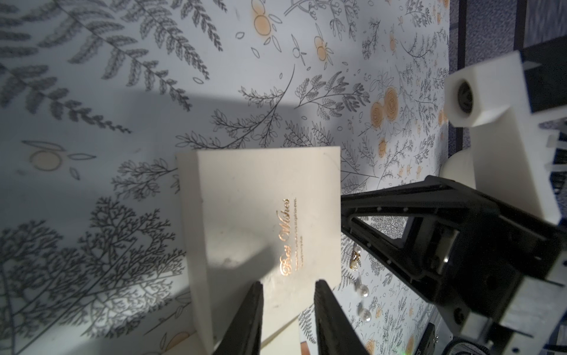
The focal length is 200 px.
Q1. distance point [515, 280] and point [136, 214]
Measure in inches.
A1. 7.1 inches

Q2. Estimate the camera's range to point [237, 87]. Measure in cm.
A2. 12.1 centimetres

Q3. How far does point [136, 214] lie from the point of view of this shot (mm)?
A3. 93 millimetres

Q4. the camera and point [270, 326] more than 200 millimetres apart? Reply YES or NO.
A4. NO

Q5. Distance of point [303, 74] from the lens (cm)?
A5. 15.4 centimetres

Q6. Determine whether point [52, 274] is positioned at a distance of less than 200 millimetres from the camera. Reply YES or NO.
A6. YES

